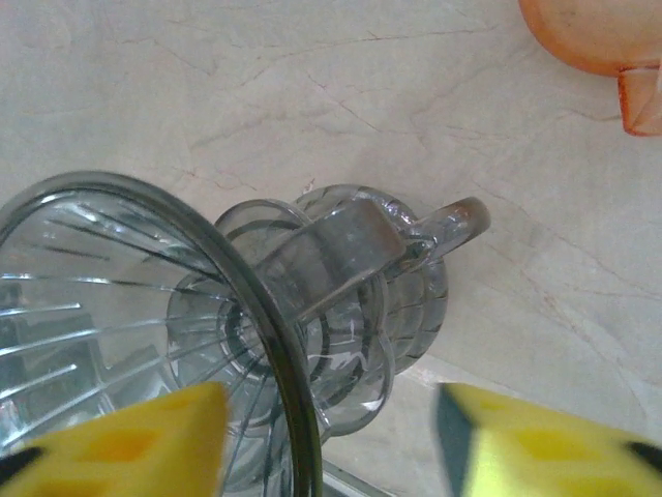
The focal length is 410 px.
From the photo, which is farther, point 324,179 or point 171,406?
point 324,179

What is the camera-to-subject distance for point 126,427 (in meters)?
0.070

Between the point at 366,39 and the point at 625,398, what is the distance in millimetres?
228

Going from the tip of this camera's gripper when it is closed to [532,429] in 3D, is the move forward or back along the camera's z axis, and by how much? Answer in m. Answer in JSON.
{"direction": "back", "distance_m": 0.023}

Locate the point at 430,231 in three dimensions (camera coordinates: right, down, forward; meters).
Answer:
(0.038, -0.007, 0.147)

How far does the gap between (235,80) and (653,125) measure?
222 millimetres

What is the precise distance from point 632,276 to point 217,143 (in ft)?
0.809

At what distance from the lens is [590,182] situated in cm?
19.3

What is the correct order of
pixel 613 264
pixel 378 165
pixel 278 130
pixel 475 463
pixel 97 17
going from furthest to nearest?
pixel 97 17
pixel 278 130
pixel 378 165
pixel 613 264
pixel 475 463

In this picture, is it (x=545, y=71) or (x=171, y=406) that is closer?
(x=171, y=406)

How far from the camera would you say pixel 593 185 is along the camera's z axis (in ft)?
0.632

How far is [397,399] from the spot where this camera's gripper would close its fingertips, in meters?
0.162

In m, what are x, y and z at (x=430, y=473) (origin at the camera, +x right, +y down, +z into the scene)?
(0.061, 0.131, 0.236)

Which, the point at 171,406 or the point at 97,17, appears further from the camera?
the point at 97,17

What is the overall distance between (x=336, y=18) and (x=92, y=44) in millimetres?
200

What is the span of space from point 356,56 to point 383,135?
0.048 metres

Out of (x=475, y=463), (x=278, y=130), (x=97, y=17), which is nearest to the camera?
(x=475, y=463)

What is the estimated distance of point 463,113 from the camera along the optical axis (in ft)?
0.693

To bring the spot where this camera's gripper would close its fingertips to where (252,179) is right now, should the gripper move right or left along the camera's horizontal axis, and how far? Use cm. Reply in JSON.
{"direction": "left", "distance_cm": 4.9}

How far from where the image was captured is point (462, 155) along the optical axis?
0.214 m

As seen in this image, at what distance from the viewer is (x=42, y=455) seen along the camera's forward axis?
2.42 inches

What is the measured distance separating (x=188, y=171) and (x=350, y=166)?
119 millimetres

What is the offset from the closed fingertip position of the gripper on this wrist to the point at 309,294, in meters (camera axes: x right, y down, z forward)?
(-0.005, -0.024, 0.006)

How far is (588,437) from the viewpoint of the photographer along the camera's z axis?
0.213 feet

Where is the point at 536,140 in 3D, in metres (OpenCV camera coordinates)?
(0.104, -0.054, 0.200)

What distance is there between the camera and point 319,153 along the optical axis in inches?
9.62

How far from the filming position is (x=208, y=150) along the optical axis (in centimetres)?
27.5
